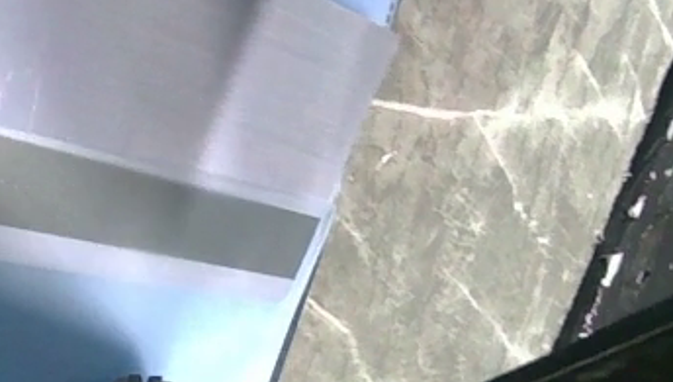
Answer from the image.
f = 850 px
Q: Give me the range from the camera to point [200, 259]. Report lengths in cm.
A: The distance from the camera to point [200, 259] is 14.4cm.
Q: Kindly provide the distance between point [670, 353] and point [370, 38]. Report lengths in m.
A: The straight-line distance between point [670, 353] and point [370, 38] is 0.098m.
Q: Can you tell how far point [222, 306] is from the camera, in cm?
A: The depth of point [222, 306] is 15.0cm.
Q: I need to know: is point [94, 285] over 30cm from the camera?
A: no
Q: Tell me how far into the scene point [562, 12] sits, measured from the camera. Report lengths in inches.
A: The camera is separated from point [562, 12] by 8.2in.
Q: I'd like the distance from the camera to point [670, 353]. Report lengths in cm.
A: Point [670, 353] has a depth from the camera of 7.3cm.
